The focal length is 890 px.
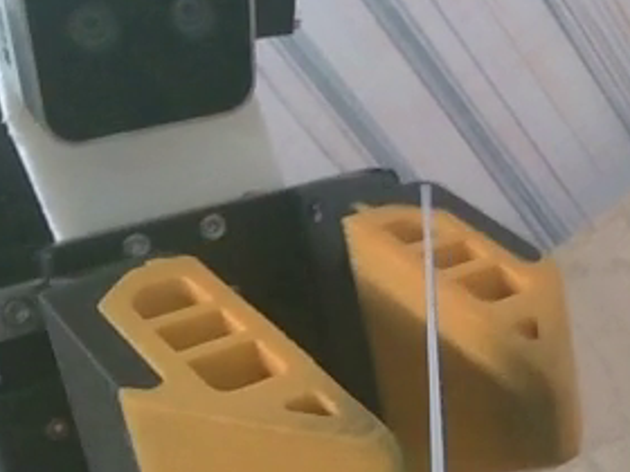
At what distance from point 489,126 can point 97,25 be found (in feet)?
1.934

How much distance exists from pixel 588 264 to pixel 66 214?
1.746 feet

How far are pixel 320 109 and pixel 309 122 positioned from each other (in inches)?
0.54

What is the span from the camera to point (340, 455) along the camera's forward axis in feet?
0.367

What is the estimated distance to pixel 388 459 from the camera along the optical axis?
0.111 m

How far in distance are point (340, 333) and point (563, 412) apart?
0.064 metres

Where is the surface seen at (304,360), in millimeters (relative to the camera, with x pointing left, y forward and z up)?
(1, 128, -18)

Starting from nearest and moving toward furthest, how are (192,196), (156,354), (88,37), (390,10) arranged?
(156,354) → (88,37) → (192,196) → (390,10)

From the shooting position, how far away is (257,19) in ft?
0.599

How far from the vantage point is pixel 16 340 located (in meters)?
0.173

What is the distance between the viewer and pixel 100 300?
0.479 ft

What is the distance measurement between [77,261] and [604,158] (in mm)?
645

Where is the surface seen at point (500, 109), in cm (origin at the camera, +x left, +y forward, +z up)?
(-15.2, 72.0, 10.4)

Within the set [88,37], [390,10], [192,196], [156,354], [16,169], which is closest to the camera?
[156,354]

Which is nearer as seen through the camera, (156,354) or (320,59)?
(156,354)

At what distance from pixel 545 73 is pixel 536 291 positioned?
604 mm

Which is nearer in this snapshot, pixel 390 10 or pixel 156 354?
pixel 156 354

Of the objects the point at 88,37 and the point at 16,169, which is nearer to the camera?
the point at 88,37

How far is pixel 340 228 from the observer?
175mm

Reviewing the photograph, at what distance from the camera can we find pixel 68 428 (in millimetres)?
175

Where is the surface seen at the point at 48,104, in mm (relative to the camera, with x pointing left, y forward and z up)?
(47, 167, 23)

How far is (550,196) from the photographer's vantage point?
29.47 inches

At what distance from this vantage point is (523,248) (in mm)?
161
